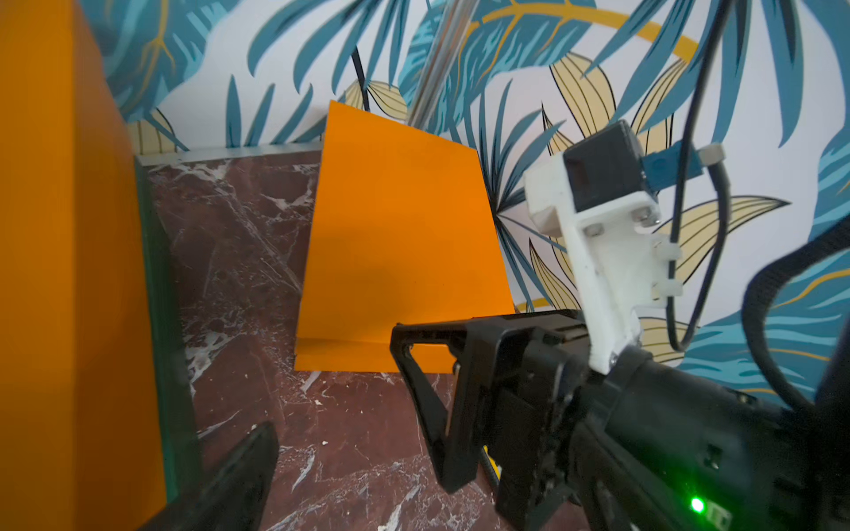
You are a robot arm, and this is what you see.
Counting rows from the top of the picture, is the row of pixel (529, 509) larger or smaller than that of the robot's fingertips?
larger
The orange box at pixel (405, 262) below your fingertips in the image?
no
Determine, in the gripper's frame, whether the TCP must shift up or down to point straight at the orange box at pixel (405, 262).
down
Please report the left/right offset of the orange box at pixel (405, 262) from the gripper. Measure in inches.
left 0.8 in
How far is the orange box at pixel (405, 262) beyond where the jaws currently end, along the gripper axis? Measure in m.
0.246 m
